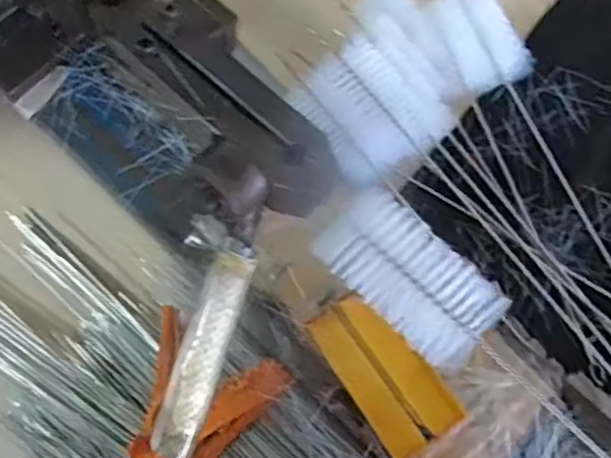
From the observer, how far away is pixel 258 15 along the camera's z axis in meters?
0.471

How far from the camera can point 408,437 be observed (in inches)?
13.64

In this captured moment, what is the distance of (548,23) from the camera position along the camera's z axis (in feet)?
1.609

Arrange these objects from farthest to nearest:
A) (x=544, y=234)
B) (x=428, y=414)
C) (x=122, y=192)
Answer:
(x=544, y=234) → (x=122, y=192) → (x=428, y=414)

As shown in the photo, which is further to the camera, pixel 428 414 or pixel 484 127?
pixel 484 127

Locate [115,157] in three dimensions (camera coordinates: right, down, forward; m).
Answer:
(-0.118, -0.044, 0.387)

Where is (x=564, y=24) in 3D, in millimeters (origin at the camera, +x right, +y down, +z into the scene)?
(192, -153, 491)

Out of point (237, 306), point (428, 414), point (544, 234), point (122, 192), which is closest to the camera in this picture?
point (237, 306)

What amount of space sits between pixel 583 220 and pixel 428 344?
224mm

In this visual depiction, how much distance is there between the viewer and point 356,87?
0.394m

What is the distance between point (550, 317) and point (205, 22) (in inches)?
10.92

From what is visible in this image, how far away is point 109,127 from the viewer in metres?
0.390

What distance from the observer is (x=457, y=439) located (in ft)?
1.143

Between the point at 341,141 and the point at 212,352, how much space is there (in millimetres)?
179

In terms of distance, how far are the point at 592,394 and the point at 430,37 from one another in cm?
24.4

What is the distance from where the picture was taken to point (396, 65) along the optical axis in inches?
16.04

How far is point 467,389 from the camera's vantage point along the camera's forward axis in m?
0.356

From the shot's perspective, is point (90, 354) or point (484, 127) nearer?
point (90, 354)

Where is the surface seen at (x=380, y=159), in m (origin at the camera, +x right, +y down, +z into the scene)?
(0.046, -0.043, 0.401)

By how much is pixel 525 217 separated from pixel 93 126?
283mm

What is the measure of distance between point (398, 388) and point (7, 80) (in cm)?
30.3

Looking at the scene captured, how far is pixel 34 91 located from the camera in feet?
1.284

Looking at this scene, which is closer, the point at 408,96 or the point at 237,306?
the point at 237,306
